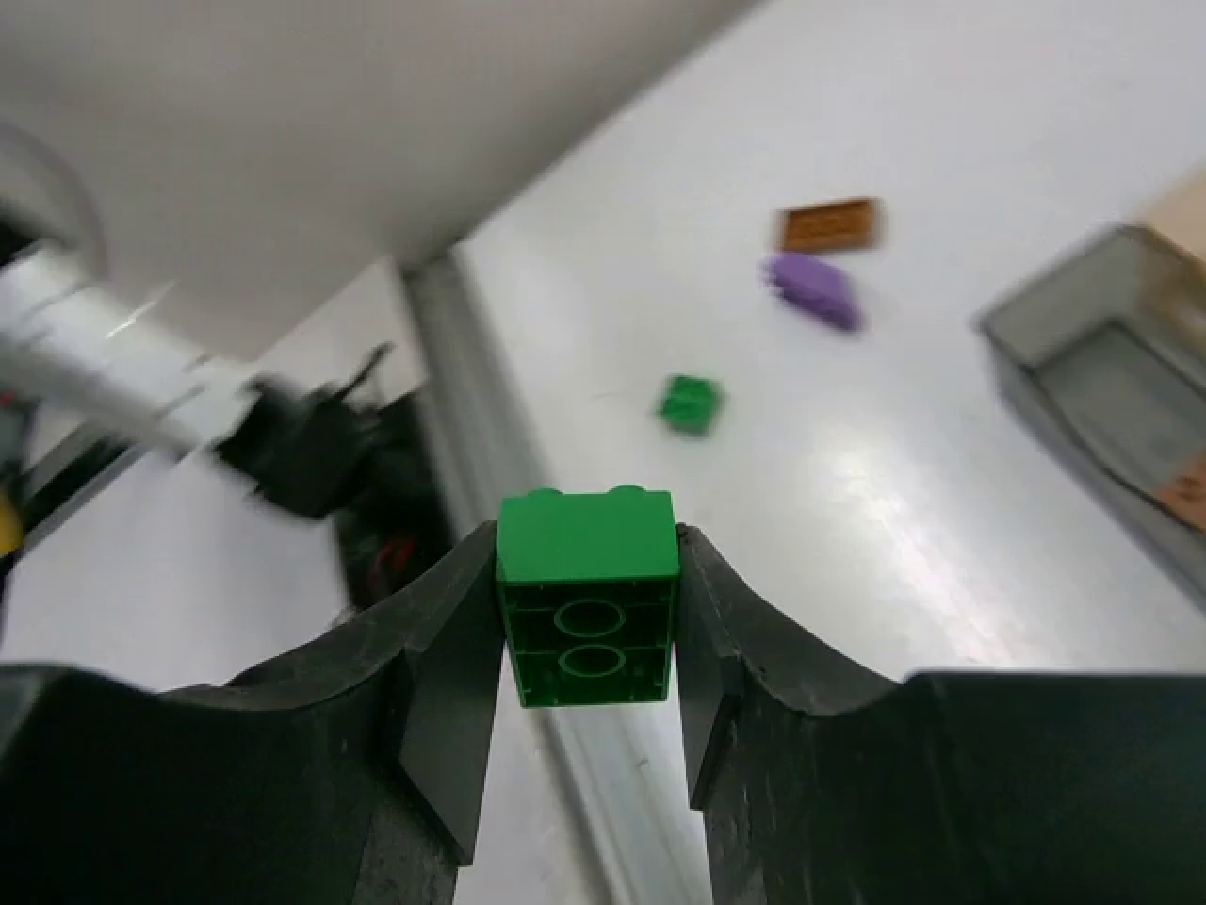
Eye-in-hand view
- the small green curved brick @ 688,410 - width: 0.036 m
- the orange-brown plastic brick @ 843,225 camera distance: 0.483 m
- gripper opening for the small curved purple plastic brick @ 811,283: 0.031 m
